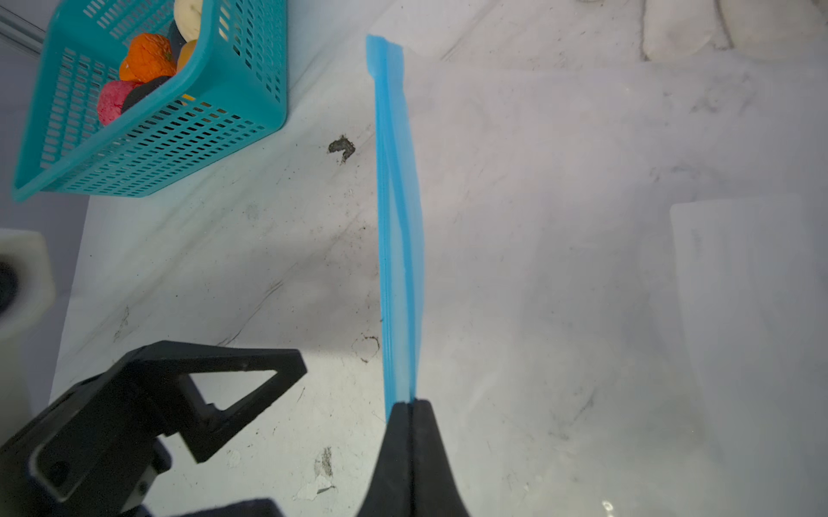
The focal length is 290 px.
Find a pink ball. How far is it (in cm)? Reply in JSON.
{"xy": [116, 90], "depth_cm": 36.3}
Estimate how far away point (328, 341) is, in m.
0.239
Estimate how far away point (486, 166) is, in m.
0.210
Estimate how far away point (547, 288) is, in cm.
18.0
